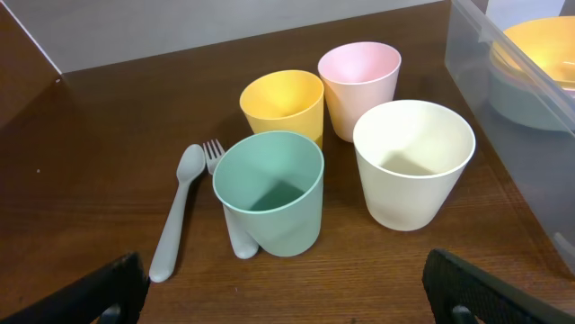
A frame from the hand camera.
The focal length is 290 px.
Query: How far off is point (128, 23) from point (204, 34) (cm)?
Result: 14.6
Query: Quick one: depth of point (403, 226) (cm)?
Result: 23.0
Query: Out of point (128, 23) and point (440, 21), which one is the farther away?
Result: point (128, 23)
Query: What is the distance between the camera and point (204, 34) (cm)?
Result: 57.5
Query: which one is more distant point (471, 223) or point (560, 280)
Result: point (471, 223)
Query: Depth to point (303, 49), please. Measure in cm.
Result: 49.3
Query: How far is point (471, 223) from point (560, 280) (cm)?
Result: 6.0
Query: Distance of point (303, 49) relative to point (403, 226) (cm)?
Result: 36.3
